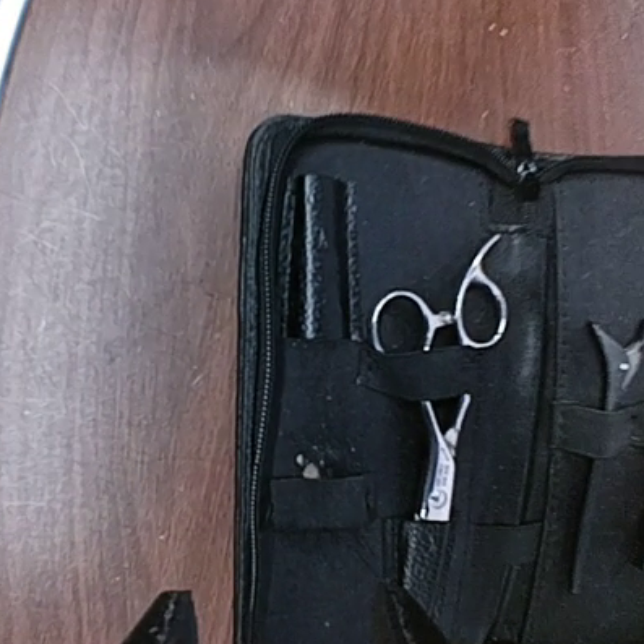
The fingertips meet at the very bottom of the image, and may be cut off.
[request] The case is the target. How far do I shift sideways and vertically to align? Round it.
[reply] 0.14 m right; 0.05 m up
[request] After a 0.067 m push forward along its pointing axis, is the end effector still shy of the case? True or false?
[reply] True
